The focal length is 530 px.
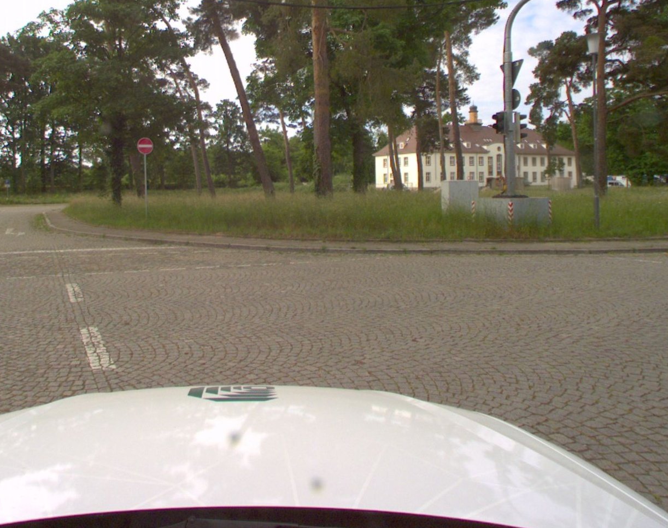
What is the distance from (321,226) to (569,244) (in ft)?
20.2

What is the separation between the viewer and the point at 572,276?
9708 millimetres

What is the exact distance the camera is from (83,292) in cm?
751

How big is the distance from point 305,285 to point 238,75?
18.1 metres

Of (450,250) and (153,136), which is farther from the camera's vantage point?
(153,136)

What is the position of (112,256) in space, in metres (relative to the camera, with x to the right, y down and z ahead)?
(-5.20, -0.12, 11.75)

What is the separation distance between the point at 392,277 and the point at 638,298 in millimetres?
3302

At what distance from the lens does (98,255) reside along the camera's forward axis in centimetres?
1183

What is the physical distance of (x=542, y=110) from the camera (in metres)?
76.6

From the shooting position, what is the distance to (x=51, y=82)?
1963 centimetres

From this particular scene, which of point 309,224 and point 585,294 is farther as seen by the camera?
point 309,224

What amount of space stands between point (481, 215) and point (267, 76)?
54.8ft

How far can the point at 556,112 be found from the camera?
77.0 meters

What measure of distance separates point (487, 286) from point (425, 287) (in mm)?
937

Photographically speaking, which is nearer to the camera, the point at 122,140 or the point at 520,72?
the point at 520,72

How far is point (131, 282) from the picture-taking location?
834 cm

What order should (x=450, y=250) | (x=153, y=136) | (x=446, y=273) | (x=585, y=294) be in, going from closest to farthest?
(x=585, y=294), (x=446, y=273), (x=450, y=250), (x=153, y=136)

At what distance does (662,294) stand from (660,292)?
14 cm

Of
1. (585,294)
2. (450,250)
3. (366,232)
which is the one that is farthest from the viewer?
(366,232)

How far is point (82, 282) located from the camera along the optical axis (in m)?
8.14

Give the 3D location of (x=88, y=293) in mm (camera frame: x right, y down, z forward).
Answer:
(-3592, 463, 7340)

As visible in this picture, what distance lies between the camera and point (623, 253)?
1358 centimetres

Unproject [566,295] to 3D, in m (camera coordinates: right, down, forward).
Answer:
(2.97, 0.35, 8.03)
